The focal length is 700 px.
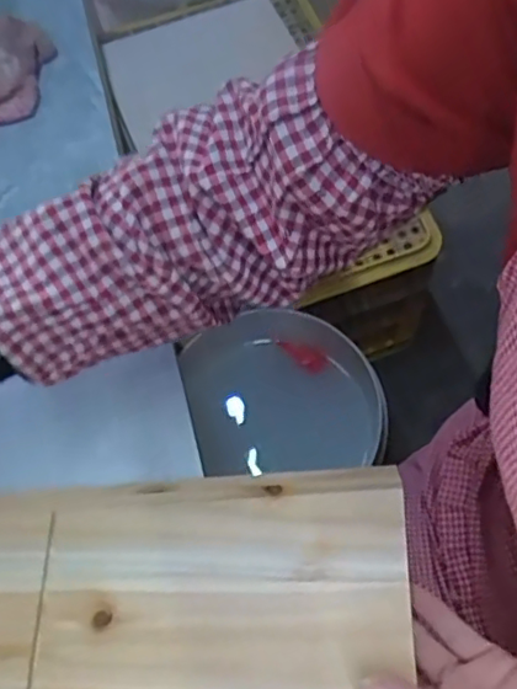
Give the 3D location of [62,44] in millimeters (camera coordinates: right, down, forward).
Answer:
(-166, -255, 589)

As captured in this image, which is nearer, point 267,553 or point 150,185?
point 150,185

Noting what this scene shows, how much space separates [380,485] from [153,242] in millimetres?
192

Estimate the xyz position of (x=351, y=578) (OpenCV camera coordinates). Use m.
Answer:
(0.052, 0.128, 0.390)

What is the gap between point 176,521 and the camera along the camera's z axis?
0.412m

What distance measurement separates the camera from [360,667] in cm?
37.2

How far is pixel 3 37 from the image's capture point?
0.557m

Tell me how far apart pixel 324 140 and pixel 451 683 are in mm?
296

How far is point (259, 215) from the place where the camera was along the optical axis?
340mm

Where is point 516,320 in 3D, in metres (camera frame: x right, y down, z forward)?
(0.106, -0.010, 0.281)

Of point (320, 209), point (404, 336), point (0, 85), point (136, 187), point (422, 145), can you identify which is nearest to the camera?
point (422, 145)

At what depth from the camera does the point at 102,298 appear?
35.4 centimetres

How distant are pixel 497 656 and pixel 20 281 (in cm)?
31.8

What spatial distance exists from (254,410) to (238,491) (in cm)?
43.8

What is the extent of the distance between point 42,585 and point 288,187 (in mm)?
262

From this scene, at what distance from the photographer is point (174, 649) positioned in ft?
1.263

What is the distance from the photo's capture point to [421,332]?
3.871 feet

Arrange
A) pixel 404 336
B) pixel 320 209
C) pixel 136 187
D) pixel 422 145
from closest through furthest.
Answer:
1. pixel 422 145
2. pixel 320 209
3. pixel 136 187
4. pixel 404 336

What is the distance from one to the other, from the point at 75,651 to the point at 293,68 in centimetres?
31.8

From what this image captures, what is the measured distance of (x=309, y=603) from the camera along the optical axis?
38.7 cm

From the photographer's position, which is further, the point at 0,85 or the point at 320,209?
the point at 0,85

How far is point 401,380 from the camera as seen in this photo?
1.158 meters

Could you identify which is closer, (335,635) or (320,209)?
(320,209)
